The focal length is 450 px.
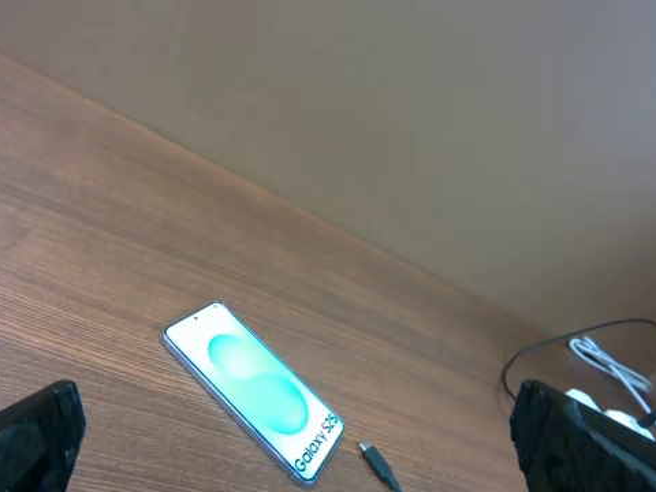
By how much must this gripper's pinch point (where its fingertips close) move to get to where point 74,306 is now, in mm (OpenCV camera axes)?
(-163, 7, 190)

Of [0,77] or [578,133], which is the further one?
[578,133]

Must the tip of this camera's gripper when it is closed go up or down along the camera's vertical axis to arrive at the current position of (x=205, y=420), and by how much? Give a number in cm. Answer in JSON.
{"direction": "down", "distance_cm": 7.8}

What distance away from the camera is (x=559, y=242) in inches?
29.07

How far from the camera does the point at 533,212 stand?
70.0cm

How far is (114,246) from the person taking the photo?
1.154 ft

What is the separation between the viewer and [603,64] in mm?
583

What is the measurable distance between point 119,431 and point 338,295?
0.297m

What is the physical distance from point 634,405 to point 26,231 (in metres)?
0.981

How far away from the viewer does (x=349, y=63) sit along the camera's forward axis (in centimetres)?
54.4

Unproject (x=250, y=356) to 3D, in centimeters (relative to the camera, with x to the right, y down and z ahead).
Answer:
(-5.9, 8.4, 33.6)

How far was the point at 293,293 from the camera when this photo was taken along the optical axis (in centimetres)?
45.6

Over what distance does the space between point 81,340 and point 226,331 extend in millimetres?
105

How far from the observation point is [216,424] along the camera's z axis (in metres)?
0.281

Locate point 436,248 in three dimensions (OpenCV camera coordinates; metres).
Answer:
(0.172, 0.003, 0.717)

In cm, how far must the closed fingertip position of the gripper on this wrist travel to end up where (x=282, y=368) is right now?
26.0

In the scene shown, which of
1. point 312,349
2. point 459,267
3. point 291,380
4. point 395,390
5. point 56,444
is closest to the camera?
point 56,444

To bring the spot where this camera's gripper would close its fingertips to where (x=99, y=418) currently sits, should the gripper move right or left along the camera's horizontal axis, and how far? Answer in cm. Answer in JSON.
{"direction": "left", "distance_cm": 12.1}

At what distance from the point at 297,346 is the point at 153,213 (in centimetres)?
18.7

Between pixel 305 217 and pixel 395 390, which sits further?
pixel 305 217

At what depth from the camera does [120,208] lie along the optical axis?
395mm

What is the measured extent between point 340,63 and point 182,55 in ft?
0.624

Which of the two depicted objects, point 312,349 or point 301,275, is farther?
point 301,275

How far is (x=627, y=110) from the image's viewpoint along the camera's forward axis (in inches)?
24.52

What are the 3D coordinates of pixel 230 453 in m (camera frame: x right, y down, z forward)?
(-0.061, 0.129, 0.272)

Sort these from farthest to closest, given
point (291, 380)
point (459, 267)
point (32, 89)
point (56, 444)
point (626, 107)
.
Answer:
point (459, 267)
point (626, 107)
point (32, 89)
point (291, 380)
point (56, 444)

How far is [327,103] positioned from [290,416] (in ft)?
1.300
